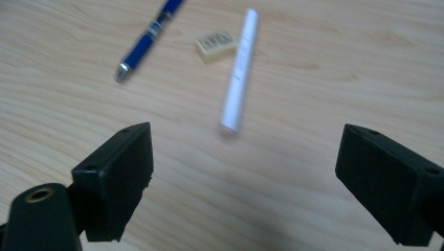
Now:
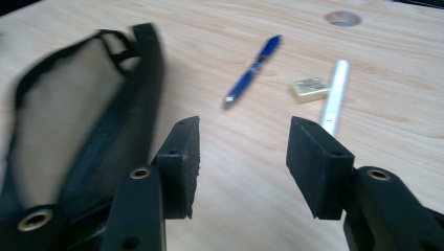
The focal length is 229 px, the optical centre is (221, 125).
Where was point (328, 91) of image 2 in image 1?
[237, 45]
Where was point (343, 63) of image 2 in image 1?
[253, 13]
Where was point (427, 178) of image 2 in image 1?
[335, 123]
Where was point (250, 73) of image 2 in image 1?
[150, 35]
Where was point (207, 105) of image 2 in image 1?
[98, 80]
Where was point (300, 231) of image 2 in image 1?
[209, 208]
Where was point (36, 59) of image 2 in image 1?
out of view
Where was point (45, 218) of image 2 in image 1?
on the gripper
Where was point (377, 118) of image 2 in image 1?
[288, 69]
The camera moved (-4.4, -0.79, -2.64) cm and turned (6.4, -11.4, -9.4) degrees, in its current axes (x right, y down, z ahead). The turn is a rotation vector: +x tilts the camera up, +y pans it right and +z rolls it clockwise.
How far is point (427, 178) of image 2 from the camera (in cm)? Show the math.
Same point in image 1: (335, 123)
Lens distortion: small
Corrected for the turn = (335, 123) rotated by (-6.4, 11.4, 9.4) degrees = (397, 176)
Parallax in x = 397 - 427 = -30 px
Pixels from centre = 397 - 221 = 176 px
Depth = (focal length * move right - pixels from centre * move ahead) / parallax = (229 * (-4.4) - 176 * (-2.64)) / (-30) = (-1007.6 - (-464.64)) / (-30) = -542.96 / (-30) = 18.1 cm
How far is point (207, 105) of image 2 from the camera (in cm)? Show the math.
Same point in image 1: (98, 80)
Lens distortion: small
Corrected for the turn = (98, 80) rotated by (-6.4, 11.4, 9.4) degrees = (159, 94)
Parallax in x = 159 - 207 = -48 px
Pixels from centre = 159 - 221 = -62 px
Depth = (focal length * move right - pixels from centre * move ahead) / parallax = (229 * (-4.4) - (-62) * (-2.64)) / (-48) = (-1007.6 - 163.68) / (-48) = -1171.28 / (-48) = 24.4 cm
